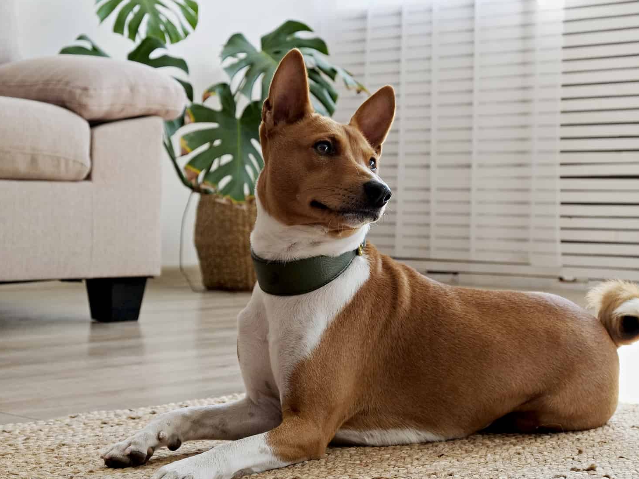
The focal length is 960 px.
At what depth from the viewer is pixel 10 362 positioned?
91.3 inches

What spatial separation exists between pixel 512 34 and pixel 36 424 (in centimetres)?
366

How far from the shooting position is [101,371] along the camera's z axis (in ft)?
7.26

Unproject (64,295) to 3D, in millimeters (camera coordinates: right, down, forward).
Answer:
(-1021, 225, 3912)

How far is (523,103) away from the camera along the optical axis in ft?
15.5

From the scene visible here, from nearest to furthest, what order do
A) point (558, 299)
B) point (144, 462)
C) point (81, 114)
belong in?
point (144, 462), point (558, 299), point (81, 114)

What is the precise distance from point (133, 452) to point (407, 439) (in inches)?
16.9

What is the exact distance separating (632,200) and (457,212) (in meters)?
0.91

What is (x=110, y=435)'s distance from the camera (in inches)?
62.6

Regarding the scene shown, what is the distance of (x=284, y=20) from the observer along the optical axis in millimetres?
5485

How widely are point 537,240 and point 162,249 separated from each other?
1891 millimetres

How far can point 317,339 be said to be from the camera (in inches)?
55.6

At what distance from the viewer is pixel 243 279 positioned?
165 inches

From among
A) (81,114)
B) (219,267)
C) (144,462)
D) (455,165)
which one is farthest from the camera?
(455,165)

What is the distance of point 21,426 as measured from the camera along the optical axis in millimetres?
1635

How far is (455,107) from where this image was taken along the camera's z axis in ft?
16.3

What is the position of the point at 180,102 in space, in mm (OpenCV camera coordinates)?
(-443, -439, 3089)

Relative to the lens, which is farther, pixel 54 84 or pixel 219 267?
pixel 219 267

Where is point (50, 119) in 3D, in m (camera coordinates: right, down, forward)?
(-0.76, -0.34, 2.74)

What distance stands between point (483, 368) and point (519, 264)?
3351 mm

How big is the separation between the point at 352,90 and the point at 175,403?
344 centimetres

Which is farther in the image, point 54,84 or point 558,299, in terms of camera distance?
point 54,84

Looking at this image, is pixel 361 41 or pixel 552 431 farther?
pixel 361 41
